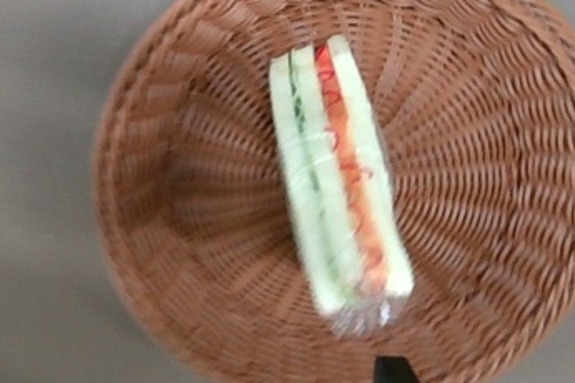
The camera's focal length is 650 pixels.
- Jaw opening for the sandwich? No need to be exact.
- 52 millimetres
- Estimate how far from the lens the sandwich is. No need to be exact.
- 318 millimetres
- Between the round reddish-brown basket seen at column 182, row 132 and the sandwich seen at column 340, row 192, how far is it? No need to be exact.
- 124 millimetres
